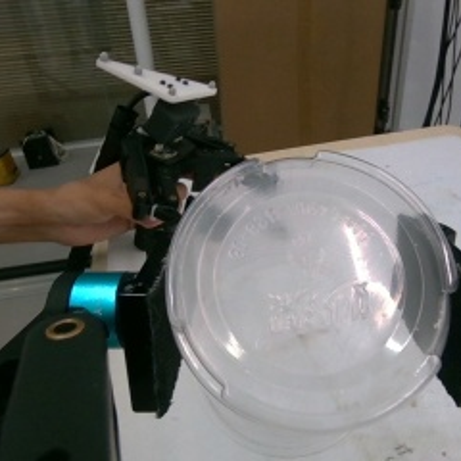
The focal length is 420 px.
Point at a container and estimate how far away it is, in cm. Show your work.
Position in the image: (312, 269)
Edge pixels: (239, 166), (381, 415)
Size in the image = √((381 − 239)² + (415 − 166)²) = 287 px
Physical size ≈ 5.3 cm
Distance from the camera = focal length × physical size ÷ size in the image = 420 × 5.3 ÷ 287 = 7.8 cm
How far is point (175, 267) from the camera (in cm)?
8.1
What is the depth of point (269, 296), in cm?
8.1
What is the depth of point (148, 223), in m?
0.37
